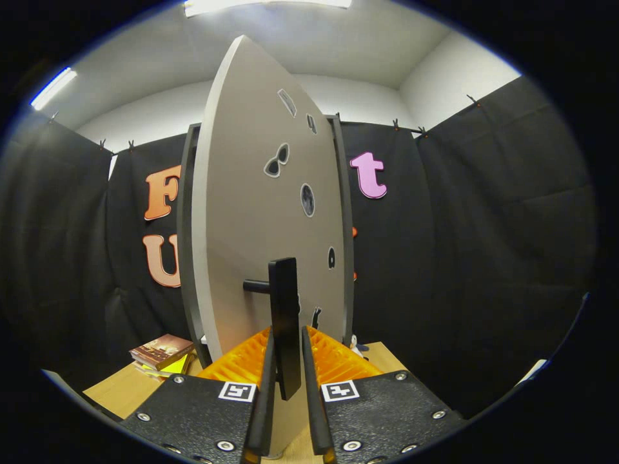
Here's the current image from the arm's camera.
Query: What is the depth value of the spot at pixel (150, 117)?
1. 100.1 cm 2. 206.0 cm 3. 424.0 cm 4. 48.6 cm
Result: 1
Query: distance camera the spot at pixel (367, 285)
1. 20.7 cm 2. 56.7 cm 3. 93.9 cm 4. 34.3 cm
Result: 3
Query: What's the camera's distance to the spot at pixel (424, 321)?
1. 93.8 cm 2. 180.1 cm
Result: 1
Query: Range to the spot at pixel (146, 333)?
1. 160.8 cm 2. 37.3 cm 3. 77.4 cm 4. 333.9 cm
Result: 3
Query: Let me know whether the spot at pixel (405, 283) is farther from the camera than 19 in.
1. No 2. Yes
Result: 2
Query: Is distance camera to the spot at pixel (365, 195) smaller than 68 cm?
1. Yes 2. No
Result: 2
